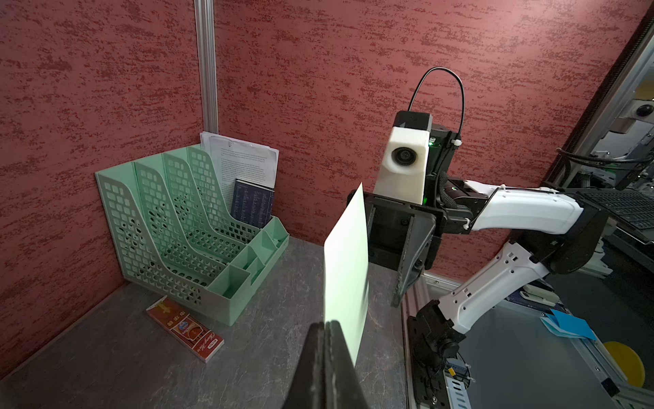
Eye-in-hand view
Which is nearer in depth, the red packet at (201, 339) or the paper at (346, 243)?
The paper

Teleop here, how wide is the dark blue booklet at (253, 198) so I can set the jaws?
130 mm

